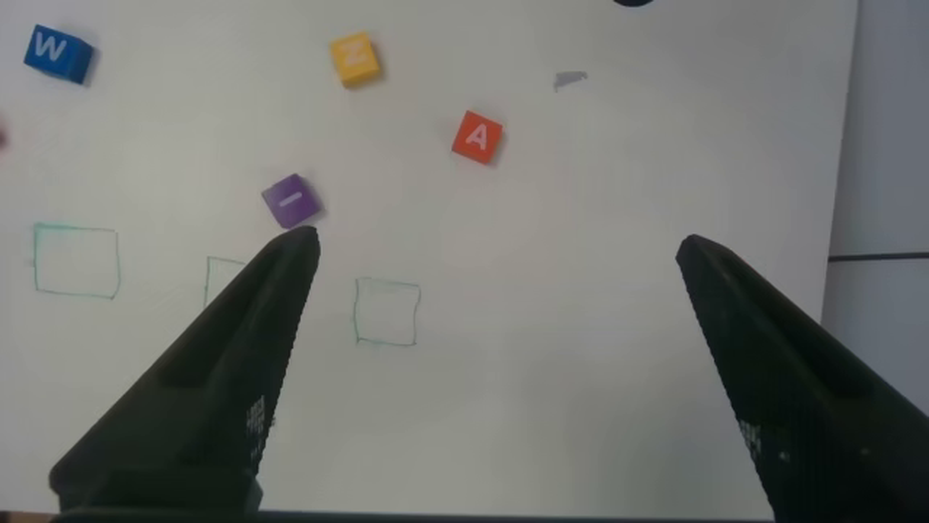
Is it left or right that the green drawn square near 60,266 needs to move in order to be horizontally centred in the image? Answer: Right.
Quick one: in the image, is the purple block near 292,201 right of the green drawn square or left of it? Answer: Right.
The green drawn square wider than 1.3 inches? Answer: Yes.
